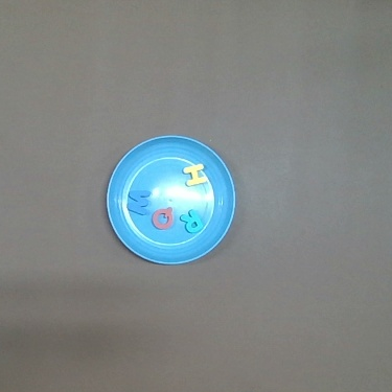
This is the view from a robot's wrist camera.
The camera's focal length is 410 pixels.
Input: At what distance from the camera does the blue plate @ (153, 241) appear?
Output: ~0.643 m
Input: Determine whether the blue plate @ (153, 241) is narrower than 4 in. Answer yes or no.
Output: No
